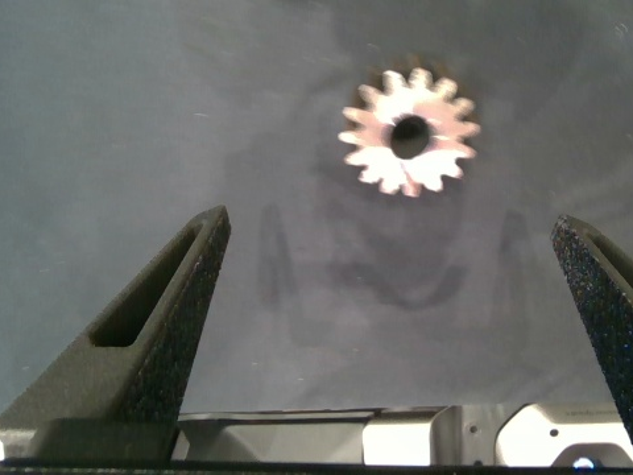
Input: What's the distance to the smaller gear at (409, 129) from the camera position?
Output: Estimated at 141 mm.
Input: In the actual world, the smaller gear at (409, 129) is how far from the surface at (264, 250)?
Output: About 87 mm apart.
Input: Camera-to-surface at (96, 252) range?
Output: About 206 mm from the camera.
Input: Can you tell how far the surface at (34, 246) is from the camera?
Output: I'd estimate 208 mm.
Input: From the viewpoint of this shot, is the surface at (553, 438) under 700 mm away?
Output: Yes.
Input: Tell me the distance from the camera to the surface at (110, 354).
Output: It's 77 mm away.
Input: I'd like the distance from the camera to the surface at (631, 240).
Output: It's 172 mm away.
